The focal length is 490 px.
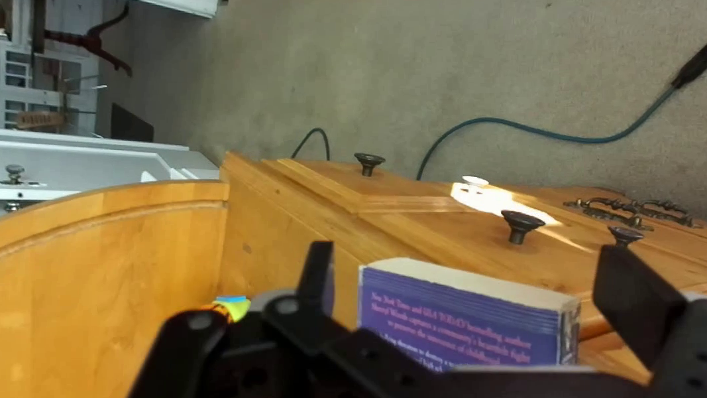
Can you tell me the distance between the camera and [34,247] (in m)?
0.398

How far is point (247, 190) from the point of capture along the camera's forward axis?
1.450ft

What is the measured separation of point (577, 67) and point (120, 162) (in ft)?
7.196

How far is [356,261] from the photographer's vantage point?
11.79 inches

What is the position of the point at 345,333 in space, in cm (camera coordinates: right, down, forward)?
(-0.2, 2.7, 9.7)

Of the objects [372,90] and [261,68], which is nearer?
[372,90]

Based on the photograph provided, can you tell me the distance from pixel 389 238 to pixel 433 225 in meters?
0.048

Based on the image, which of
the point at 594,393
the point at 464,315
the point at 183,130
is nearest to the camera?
the point at 594,393

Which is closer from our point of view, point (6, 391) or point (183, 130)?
point (6, 391)

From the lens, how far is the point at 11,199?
1.649m

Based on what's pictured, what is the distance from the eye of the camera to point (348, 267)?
12.01 inches

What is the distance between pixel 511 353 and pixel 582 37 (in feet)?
3.175

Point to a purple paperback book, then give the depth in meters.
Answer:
(454, 325), 0.191 meters

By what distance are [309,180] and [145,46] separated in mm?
4402

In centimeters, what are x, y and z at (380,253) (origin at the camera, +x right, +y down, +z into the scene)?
(1.6, 3.3, 28.9)

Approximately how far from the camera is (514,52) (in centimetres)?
110.2

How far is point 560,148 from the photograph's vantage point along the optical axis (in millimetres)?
997

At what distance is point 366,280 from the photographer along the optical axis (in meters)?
0.233
